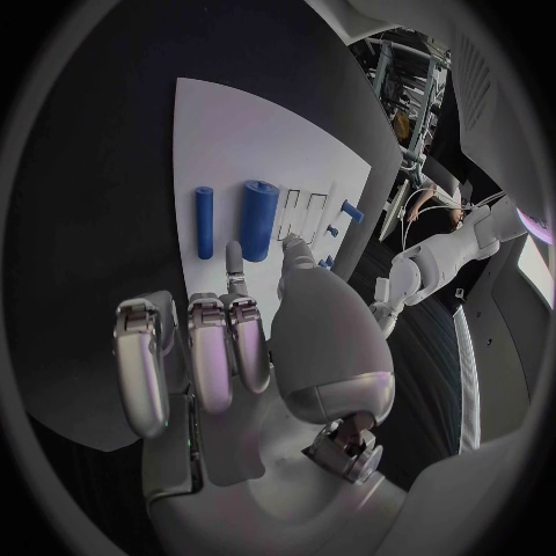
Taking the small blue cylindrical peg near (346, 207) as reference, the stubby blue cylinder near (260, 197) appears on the left side in the photo.
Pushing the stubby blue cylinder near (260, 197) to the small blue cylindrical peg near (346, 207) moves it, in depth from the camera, farther
